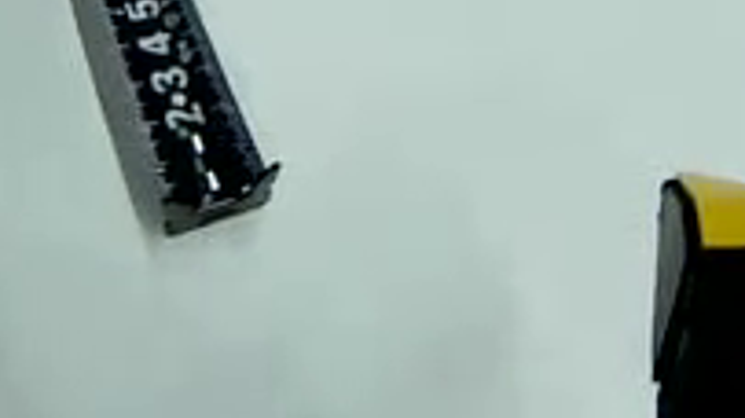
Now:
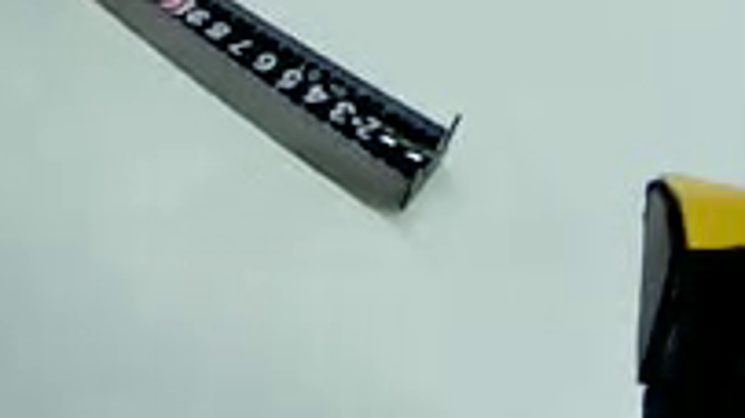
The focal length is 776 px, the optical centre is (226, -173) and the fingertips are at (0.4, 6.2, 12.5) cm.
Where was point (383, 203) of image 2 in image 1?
[148, 218]
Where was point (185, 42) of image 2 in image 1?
out of view
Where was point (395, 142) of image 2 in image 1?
[202, 150]
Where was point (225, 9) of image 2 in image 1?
out of view
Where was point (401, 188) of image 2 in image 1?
[169, 214]
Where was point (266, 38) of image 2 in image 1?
out of view
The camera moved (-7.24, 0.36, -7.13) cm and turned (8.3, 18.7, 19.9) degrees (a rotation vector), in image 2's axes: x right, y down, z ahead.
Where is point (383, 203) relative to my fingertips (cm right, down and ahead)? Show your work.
Same point in image 1: (148, 218)
Lens distortion: large, but it has little effect on this depth
With the camera's turn undone = (148, 218) rotated by (-8.3, -18.7, -19.9) degrees = (47, 453)
Shift in x = 47 - 383 = -336 px
Pixels from centre = 47 - 226 = -179 px
Depth = (focal length * move right - pixels from centre * move ahead) / shift = (776 * (-7.24) - (-179) * (-7.13)) / (-336) = (-5618.24 - 1276.27) / (-336) = -6894.51 / (-336) = 20.5 cm
Right of the camera: about 4.6 cm
Down from the camera: about 11.0 cm
Offset = (right, down, depth) - fingertips = (4.6, 11.0, 20.5) - (0.4, 6.2, 12.5) = (4.2, 4.8, 8.0) cm
Would the fingertips close on that exact spot? no
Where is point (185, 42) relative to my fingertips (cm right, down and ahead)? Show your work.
Same point in image 1: out of view, so can't triangulate
Depth by eye: about 24.2 cm
Right of the camera: about -1.3 cm
Down from the camera: about 6.9 cm
Offset = (right, down, depth) - fingertips = (-1.3, 6.9, 24.2) - (0.4, 6.2, 12.5) = (-1.7, 0.7, 11.7) cm
Would the fingertips close on that exact spot? no
